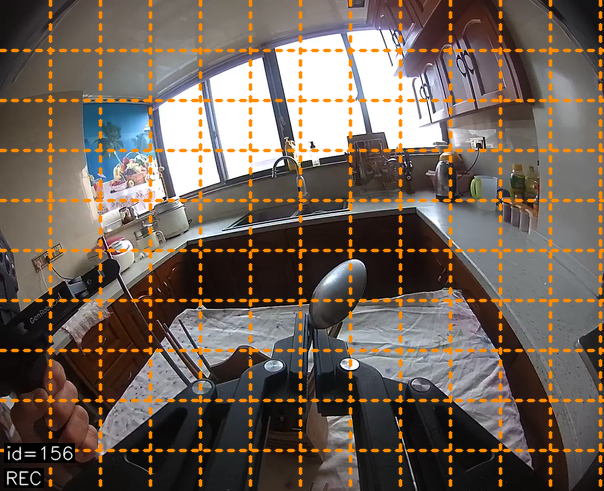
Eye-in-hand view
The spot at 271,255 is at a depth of 1.340 m.
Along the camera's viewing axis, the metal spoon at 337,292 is 0.102 m out.
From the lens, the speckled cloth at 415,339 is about 0.408 m away.
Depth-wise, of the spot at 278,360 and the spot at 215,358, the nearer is the spot at 278,360.
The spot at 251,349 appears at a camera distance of 0.234 m.
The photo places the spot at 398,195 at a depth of 1.362 m.
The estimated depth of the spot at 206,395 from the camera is 0.060 m.
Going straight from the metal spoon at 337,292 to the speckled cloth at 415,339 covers 0.394 m.
